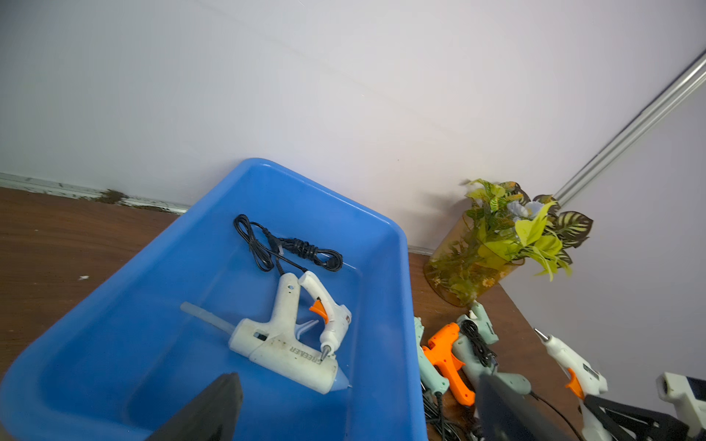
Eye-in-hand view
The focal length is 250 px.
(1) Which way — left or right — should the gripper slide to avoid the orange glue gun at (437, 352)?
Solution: left
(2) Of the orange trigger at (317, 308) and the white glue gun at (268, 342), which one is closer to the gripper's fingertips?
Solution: the white glue gun
